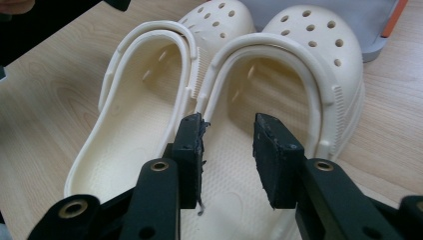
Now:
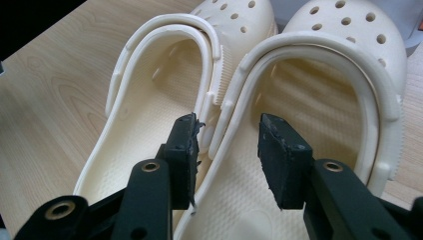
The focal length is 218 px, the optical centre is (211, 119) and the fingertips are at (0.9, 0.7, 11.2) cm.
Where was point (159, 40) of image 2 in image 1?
[146, 43]
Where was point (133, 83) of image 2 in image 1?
[123, 82]
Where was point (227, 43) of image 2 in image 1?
[206, 46]
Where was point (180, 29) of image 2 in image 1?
[163, 33]
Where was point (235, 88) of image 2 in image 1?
[207, 83]
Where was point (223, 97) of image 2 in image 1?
[199, 91]
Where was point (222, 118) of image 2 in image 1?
[198, 109]
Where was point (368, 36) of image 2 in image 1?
[328, 40]
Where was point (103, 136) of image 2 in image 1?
[95, 130]
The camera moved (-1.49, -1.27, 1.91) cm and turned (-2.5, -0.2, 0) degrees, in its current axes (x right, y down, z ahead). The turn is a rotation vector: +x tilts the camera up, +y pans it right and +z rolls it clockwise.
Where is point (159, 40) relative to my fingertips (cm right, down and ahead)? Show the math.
Match in image 1: (146, 43)
Lens distortion: small
With the camera's turn undone = (146, 43) rotated by (2.5, 0.2, 0) degrees = (146, 32)
Shift in x = 146 - 159 = -13 px
Pixels from centre = 146 - 211 = -65 px
Depth = (focal length * move right - pixels from centre * move ahead) / shift = (218 * (-1.49) - (-65) * 1.91) / (-13) = (-324.82 - (-124.15)) / (-13) = -200.67 / (-13) = 15.4 cm
Right of the camera = (x - centre x) * depth / focal length = (159 - 211) * 15.4 / 218 = -3.7 cm
Down from the camera = (y - centre y) * depth / focal length = (40 - 119) * 15.4 / 218 = -5.6 cm
Offset = (right, down, depth) - fingertips = (-3.7, -5.6, 15.4) - (0.9, 0.7, 11.2) = (-4.6, -6.3, 4.2) cm
Between the fingers? no
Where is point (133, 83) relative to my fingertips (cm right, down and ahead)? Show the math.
Match in image 1: (123, 82)
Lens distortion: small
With the camera's turn undone = (123, 82) rotated by (2.5, 0.2, 0) degrees = (123, 72)
Shift in y = 72 - 83 = -11 px
Pixels from centre = 72 - 119 = -47 px
Depth = (focal length * move down - pixels from centre * move ahead) / shift = (218 * (-1.27) - (-47) * 1.91) / (-11) = (-276.86 - (-89.77)) / (-11) = -187.09 / (-11) = 17.0 cm
Right of the camera = (x - centre x) * depth / focal length = (133 - 211) * 17.0 / 218 = -6.1 cm
Down from the camera = (y - centre y) * depth / focal length = (83 - 119) * 17.0 / 218 = -2.8 cm
Offset = (right, down, depth) - fingertips = (-6.1, -2.8, 17.0) - (0.9, 0.7, 11.2) = (-7.0, -3.5, 5.8) cm
Between the fingers? no
